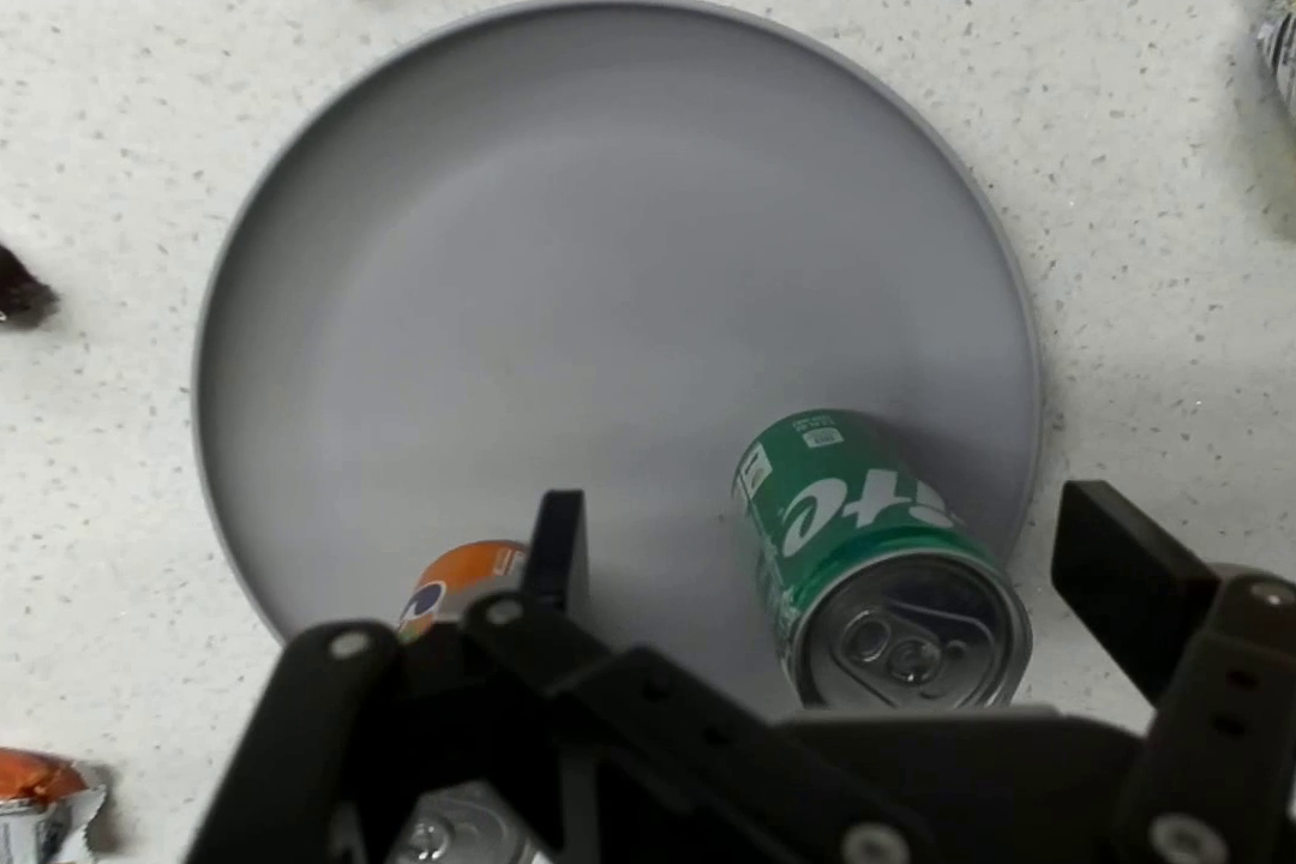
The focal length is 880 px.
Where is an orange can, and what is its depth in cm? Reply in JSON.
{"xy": [481, 568], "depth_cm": 27.5}
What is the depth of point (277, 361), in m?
0.277
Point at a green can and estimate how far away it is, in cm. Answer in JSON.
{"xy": [897, 610], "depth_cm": 19.9}
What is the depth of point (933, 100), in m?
0.260
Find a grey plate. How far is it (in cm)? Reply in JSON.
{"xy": [615, 238], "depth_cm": 26.8}
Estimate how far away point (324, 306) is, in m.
0.272
